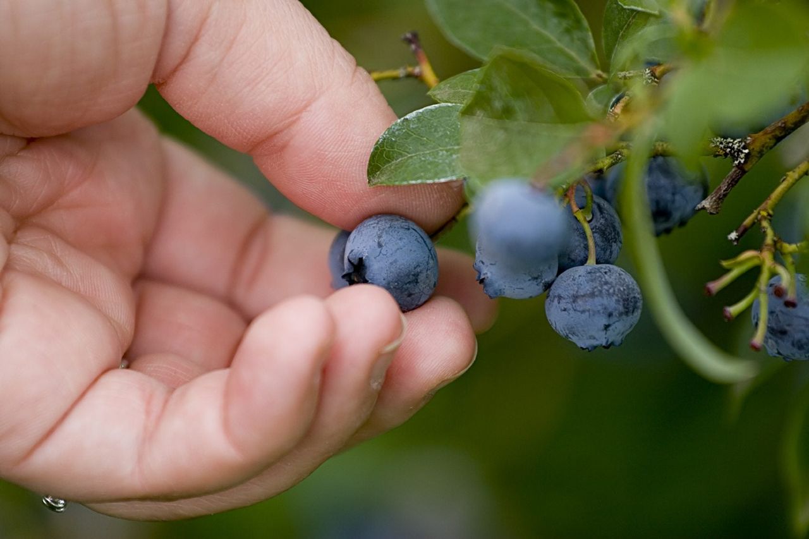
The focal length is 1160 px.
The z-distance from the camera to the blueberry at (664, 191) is 17.6cm.
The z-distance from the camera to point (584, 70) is 16.7cm.
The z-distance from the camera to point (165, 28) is 19.0cm.
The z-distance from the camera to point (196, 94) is 19.7cm.
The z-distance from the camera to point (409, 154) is 15.5cm.
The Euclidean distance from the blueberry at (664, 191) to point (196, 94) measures 7.9cm.
